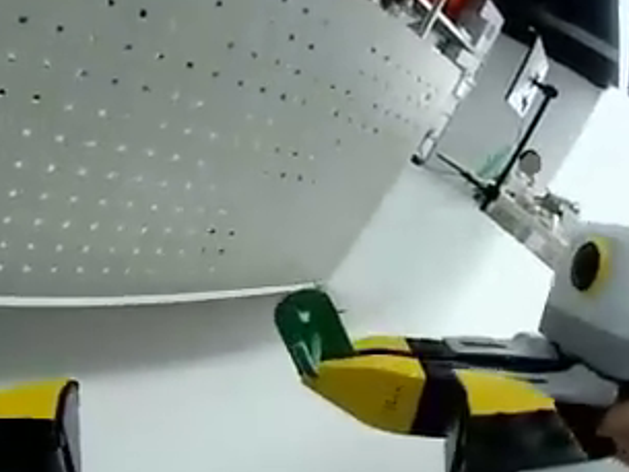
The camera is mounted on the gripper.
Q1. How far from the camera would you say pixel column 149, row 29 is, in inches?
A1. 10.0 in.

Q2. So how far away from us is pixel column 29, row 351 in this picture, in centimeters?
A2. 30.7 cm.

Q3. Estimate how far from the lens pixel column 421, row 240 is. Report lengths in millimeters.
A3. 1124 mm.

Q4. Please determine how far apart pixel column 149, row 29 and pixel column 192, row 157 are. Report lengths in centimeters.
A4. 12.4 cm.

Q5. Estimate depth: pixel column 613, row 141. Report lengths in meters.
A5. 4.508 m.

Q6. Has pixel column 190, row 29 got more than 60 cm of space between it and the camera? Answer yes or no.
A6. No.

